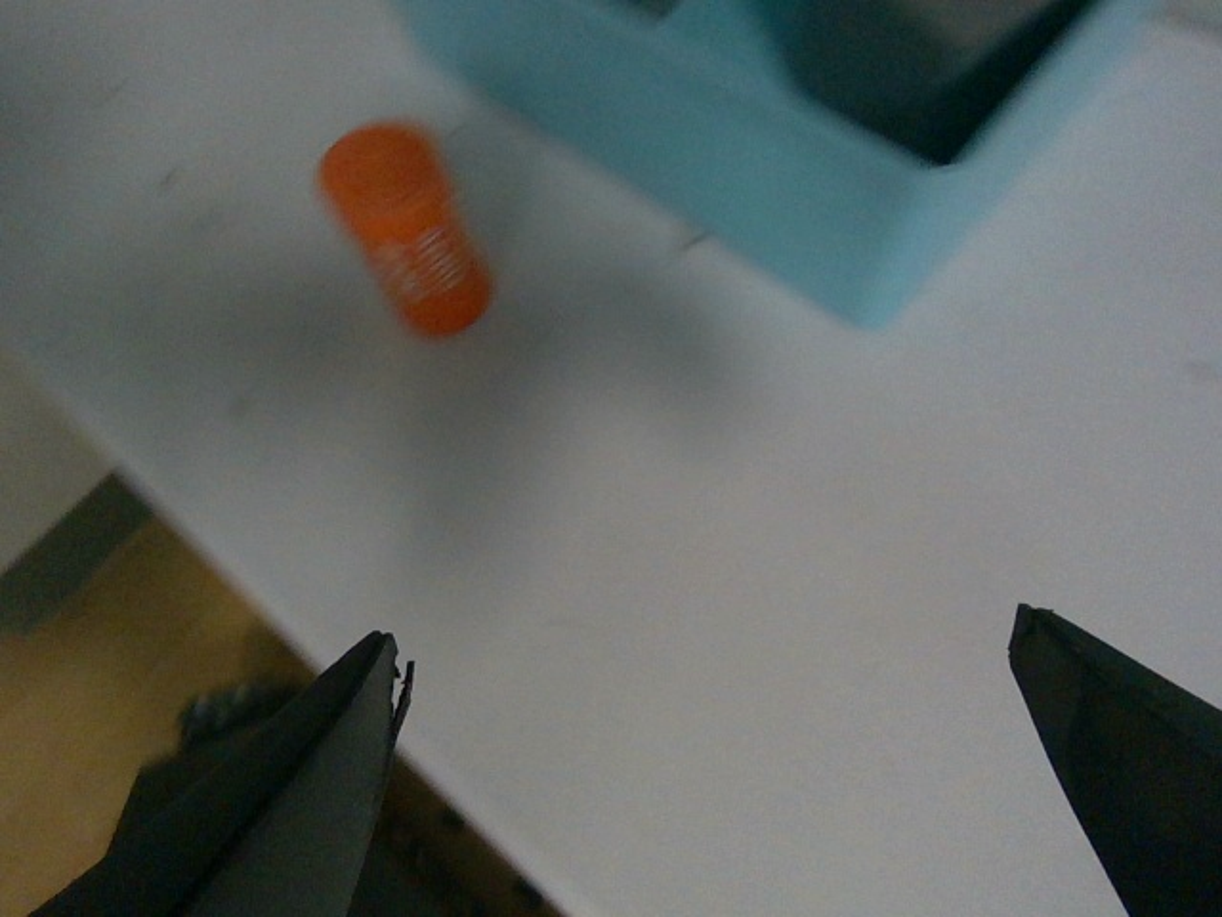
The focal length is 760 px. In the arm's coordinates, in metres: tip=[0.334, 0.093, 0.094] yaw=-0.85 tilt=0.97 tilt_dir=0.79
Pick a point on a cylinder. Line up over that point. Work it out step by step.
Cylinder: at (405, 230)
Spot straight below the gripper: (675, 759)
Gap right in the image ≈ -0.096 m
Gap up in the image ≈ 0.177 m
Image right, in the arm's axes = (cos(yaw), sin(yaw)) = (cos(-0.85), sin(-0.85)) = (0.660, -0.751)
Image up, in the arm's axes = (-sin(yaw), cos(yaw)) = (0.751, 0.660)
Move = gap right × image right + gap up × image up = -0.096 × (0.660, -0.751) + 0.177 × (0.751, 0.660) = (0.070, 0.189) m
New position = tip + move = (0.334, 0.093) + (0.070, 0.189) = (0.404, 0.282) m
Distance to move = √(0.070² + 0.189²) = 0.202 m
Lined up before moving (within 0.02 m)? 0.202 ≥ 0.02, so no
